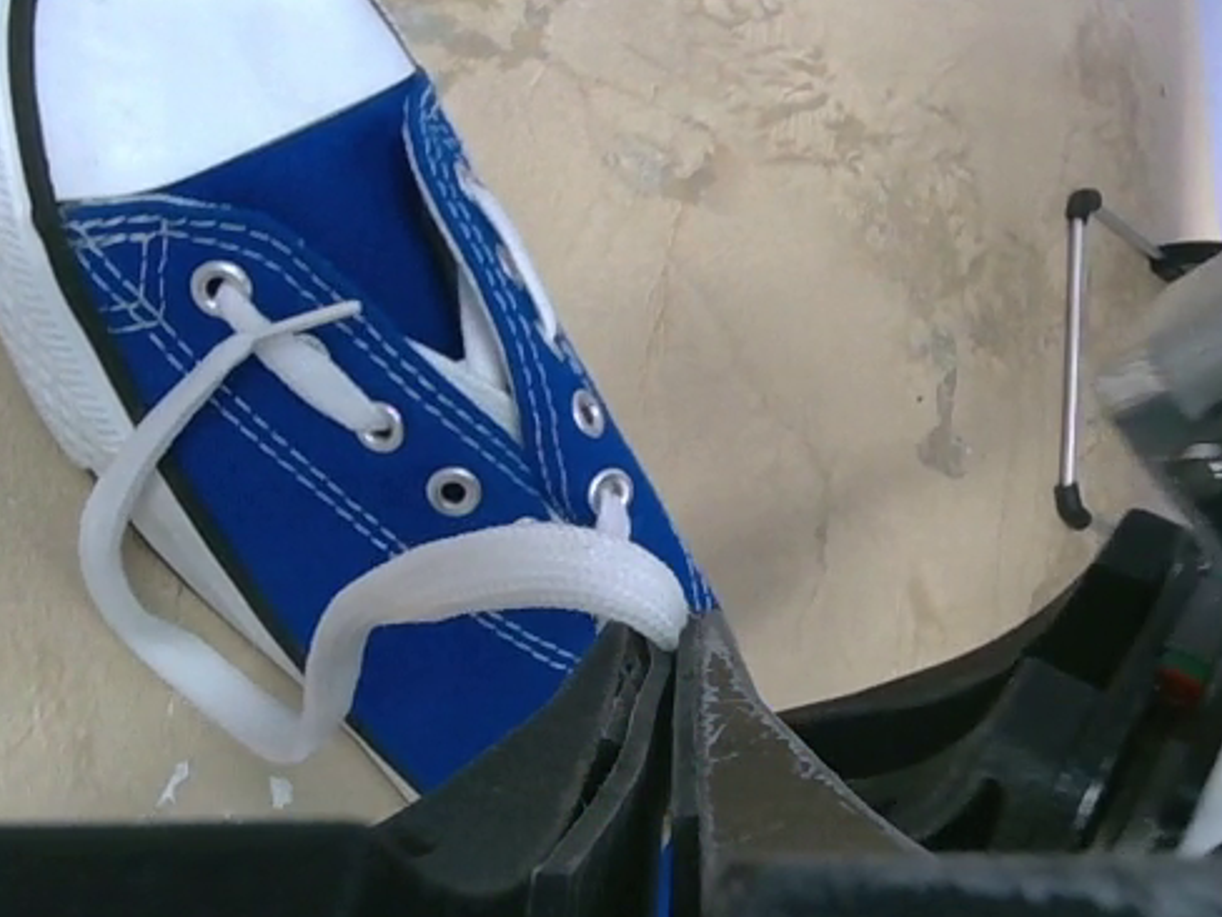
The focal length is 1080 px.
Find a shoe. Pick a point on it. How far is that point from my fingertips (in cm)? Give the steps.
Where the fingertips would meet: pixel (673, 636), depth ≈ 14.8 cm
Shoe: pixel (296, 362), depth ≈ 18.7 cm
Ahead = object depth - fingertip depth = 18.7 - 14.8 = 3.9 cm
Right of the fingertips ≈ -6.8 cm
Down from the fingertips ≈ -4.1 cm
Distance = √(ahead² + right² + down²) = √(3.9² + (-6.8)² + (-4.1)²) = 8.8 cm
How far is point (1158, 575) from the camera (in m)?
0.172
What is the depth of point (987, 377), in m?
0.442
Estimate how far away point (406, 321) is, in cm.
19.7
